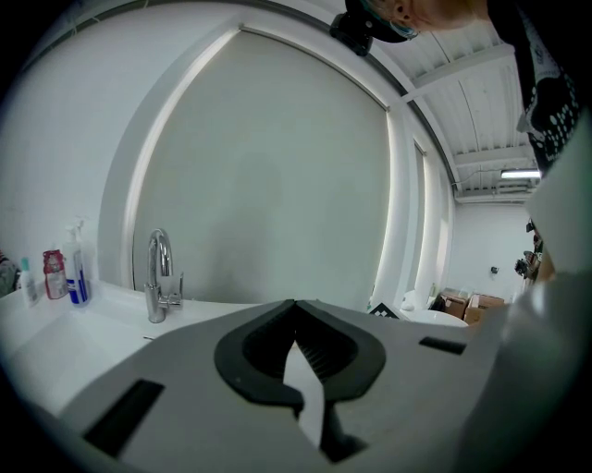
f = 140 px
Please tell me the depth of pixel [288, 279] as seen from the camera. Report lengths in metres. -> 0.707 metres
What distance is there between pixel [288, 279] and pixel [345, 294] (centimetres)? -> 47.7 centimetres
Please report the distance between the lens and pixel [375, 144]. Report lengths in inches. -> 38.2 inches
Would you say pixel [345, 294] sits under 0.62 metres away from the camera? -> no
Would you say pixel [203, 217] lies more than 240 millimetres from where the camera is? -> yes
